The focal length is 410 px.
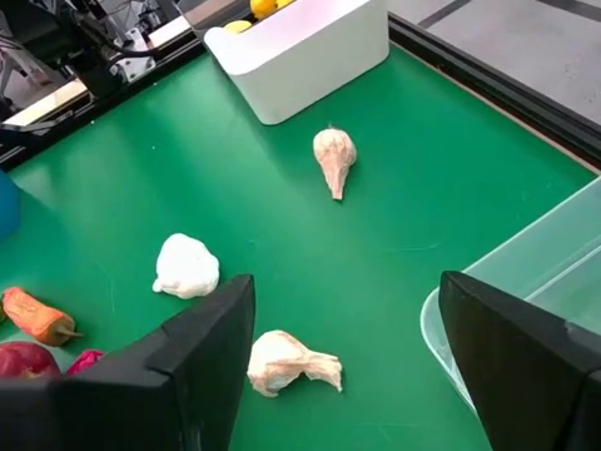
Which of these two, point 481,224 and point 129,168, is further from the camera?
point 129,168

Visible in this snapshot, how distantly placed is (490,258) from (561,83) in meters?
1.57

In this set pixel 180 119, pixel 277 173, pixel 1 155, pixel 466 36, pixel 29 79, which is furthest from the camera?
pixel 29 79

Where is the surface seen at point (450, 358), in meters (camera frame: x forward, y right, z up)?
(0.217, 0.080, -0.071)

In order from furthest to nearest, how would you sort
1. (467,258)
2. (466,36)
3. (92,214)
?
(466,36) > (92,214) > (467,258)

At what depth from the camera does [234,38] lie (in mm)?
510

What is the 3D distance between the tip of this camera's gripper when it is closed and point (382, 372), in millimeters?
202

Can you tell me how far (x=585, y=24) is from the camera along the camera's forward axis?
156.6 centimetres

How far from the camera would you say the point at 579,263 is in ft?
0.93

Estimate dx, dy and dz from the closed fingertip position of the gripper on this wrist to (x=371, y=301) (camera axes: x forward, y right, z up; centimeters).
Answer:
(21.1, 4.5, -4.2)

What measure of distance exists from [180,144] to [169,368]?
1.666ft

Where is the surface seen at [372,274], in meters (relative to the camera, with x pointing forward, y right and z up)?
(0.333, 0.059, -0.040)

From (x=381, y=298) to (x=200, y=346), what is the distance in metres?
0.26

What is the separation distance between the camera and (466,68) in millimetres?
411

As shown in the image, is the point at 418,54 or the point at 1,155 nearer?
the point at 418,54

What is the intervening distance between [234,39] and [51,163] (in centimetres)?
34.6

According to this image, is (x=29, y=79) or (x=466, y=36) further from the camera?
(x=29, y=79)

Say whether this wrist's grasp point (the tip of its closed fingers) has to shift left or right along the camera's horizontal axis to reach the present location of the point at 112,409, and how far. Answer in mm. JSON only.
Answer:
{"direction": "left", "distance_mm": 33}

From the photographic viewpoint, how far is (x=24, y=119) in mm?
734

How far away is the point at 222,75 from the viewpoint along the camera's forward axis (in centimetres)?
60.1

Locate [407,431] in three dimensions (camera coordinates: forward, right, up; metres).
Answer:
(0.260, 0.069, -0.132)

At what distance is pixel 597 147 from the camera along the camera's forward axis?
313 millimetres

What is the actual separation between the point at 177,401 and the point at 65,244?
50.4cm

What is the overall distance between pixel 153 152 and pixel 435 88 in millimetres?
363

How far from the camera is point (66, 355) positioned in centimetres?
39.0

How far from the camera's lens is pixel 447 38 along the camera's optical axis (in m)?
1.80

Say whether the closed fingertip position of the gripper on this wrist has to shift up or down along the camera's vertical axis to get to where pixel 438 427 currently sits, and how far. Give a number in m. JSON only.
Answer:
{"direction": "down", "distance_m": 0.110}
